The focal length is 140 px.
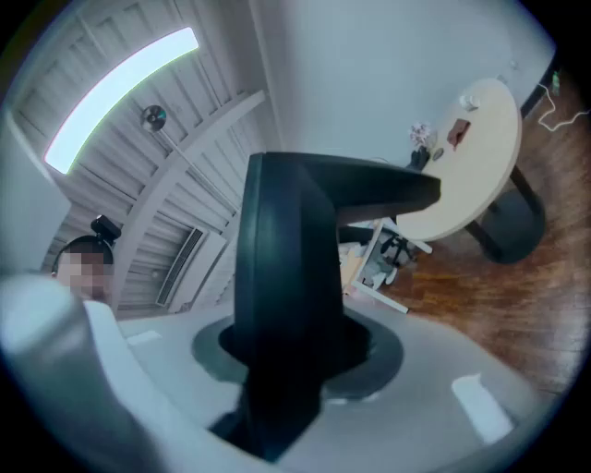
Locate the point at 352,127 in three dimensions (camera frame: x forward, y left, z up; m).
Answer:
(1.374, -0.669, 1.269)

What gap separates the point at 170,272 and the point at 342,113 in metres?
3.106

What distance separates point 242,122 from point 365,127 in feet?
5.561

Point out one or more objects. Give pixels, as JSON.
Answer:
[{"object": "table", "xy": [485, 157]}]

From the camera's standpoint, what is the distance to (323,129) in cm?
162.3

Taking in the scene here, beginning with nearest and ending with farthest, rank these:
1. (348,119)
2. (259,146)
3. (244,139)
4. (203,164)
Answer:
(348,119) < (203,164) < (244,139) < (259,146)

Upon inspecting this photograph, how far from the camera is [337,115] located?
133.7cm

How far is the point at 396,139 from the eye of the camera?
118.0 cm

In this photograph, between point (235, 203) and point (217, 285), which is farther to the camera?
point (217, 285)

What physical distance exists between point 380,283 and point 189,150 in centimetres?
267.0

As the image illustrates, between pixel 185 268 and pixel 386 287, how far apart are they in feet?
9.794

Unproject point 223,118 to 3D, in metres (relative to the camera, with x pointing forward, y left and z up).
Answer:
(1.180, 0.811, 1.259)

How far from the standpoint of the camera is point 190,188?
1580 mm

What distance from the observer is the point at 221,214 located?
2.367 metres

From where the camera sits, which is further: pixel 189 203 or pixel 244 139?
pixel 244 139

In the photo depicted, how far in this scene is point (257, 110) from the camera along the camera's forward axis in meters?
1.661

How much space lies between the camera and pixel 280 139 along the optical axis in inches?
81.48

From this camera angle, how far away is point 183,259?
1.676 m
